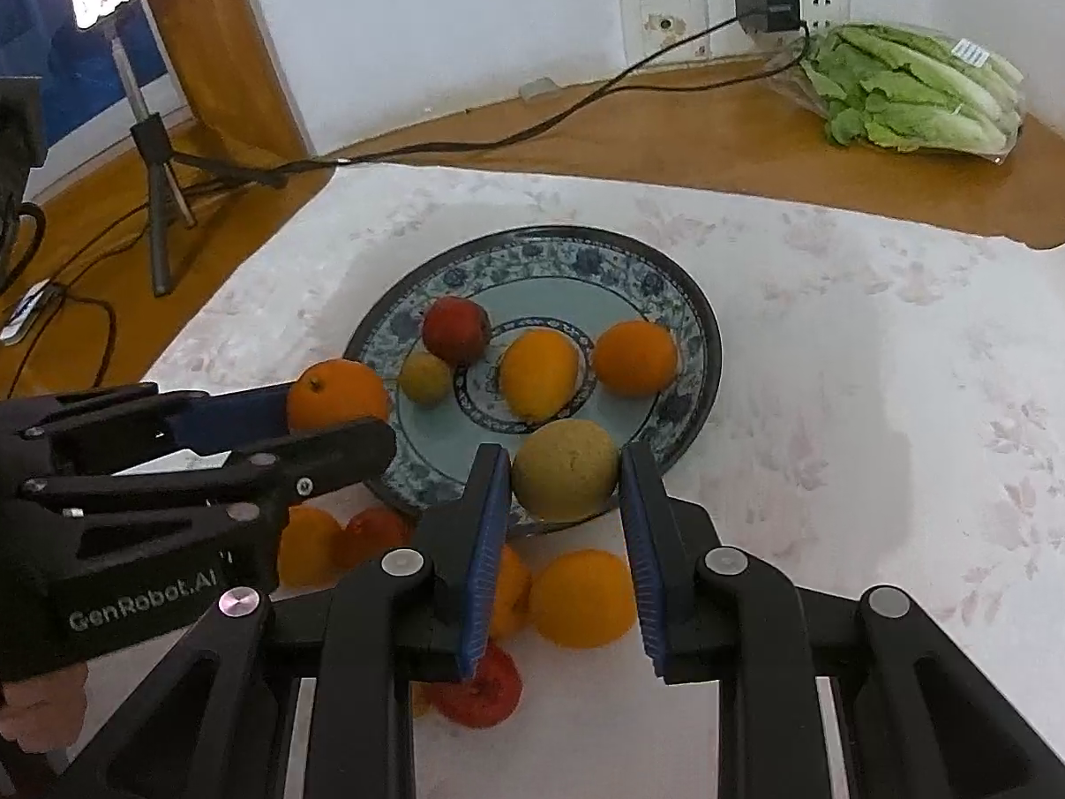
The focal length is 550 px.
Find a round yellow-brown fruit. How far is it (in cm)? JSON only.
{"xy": [567, 478], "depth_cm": 11.1}
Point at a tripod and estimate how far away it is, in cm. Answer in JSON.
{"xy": [153, 140], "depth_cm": 35.5}
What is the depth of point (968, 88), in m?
0.316
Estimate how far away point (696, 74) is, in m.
0.486
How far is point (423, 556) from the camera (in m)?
0.078
